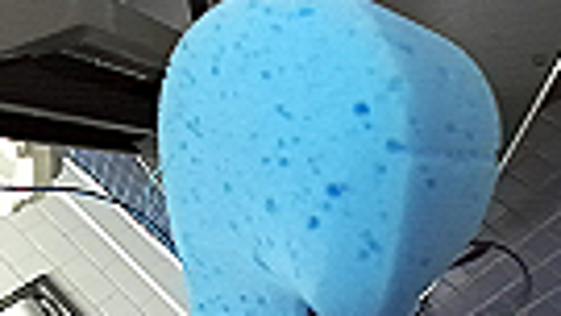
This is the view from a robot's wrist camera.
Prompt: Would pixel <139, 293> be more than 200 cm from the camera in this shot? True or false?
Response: False

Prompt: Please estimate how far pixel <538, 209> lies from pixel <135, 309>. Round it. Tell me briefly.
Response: 103 cm or so.

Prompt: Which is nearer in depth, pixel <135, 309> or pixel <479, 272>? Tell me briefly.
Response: It looks like pixel <479, 272> is nearer.

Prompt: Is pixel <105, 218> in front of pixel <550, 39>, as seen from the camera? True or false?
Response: False

